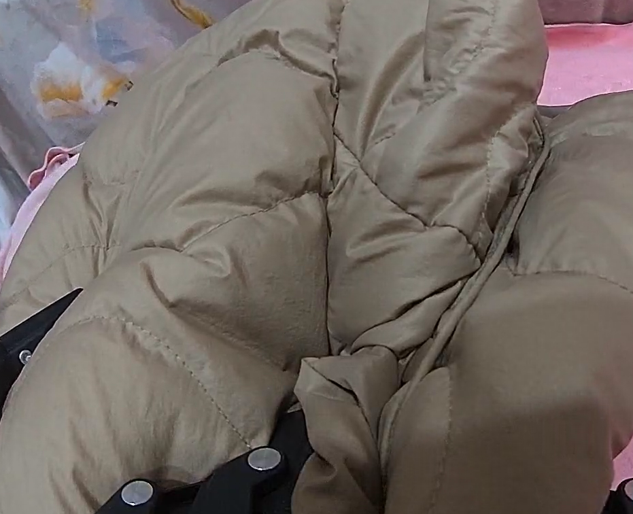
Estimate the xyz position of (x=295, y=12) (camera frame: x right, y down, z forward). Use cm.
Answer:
(-1.1, -9.2, 14.0)

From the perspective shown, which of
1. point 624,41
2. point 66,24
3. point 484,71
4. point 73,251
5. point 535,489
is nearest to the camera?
point 535,489

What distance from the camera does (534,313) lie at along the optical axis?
76 millimetres

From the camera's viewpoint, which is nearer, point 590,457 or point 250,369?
point 590,457

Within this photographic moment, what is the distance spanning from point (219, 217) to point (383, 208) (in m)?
0.04

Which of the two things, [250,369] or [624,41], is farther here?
[624,41]

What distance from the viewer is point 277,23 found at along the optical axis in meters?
0.14

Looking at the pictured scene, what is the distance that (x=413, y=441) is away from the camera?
0.07 metres

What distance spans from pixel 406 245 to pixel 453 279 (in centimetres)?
1.3

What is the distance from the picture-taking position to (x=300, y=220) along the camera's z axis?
0.350 feet

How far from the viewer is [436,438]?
0.07 m

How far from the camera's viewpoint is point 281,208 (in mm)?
108

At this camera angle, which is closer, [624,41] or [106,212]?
[106,212]

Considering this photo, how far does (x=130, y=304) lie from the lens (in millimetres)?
94

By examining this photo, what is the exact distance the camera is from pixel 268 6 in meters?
0.15

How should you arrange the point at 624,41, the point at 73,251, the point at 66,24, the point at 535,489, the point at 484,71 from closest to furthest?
the point at 535,489 < the point at 484,71 < the point at 73,251 < the point at 624,41 < the point at 66,24

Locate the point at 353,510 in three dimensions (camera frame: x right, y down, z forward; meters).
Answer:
(0.006, 0.048, 0.070)

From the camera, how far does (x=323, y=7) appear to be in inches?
5.29

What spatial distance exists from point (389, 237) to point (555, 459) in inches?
2.44

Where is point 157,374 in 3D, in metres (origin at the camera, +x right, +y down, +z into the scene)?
(-0.035, 0.025, 0.084)

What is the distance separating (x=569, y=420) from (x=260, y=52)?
0.15m

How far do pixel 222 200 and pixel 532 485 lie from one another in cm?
9.6

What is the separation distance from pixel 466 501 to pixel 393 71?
104mm
